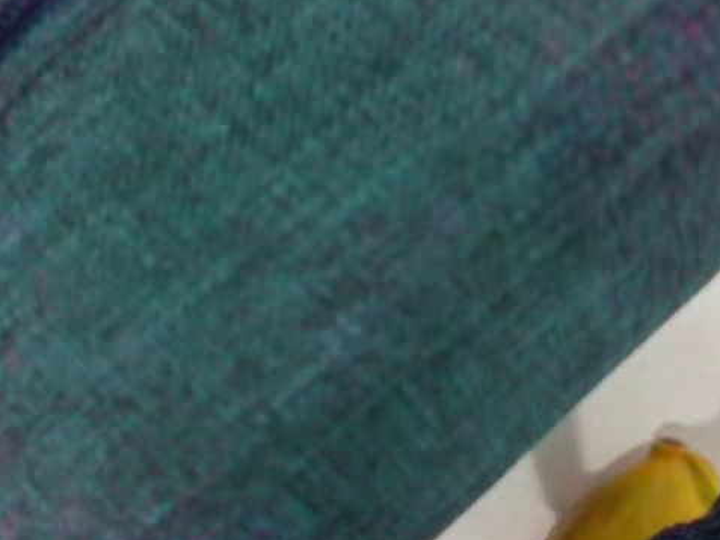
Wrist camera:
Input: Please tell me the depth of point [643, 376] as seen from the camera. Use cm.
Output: 22.1
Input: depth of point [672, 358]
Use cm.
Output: 22.0
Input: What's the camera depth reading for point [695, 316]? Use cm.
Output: 22.1
